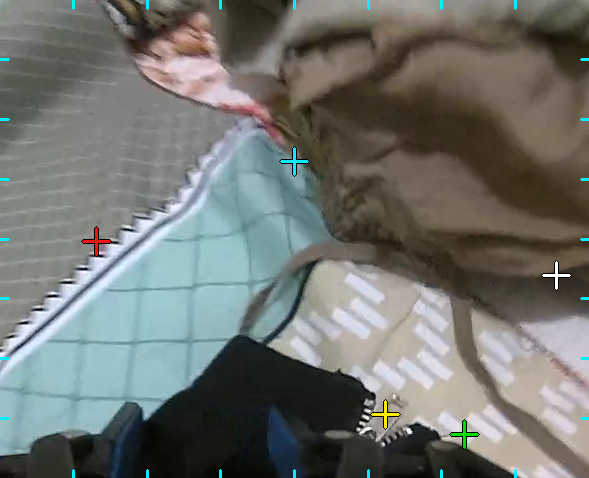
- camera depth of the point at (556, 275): 17 centimeters
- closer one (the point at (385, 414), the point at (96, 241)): the point at (385, 414)
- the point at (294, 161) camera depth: 22 centimeters
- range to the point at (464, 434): 15 centimeters
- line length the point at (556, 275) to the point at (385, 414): 9 centimeters
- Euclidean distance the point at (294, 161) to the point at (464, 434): 13 centimeters
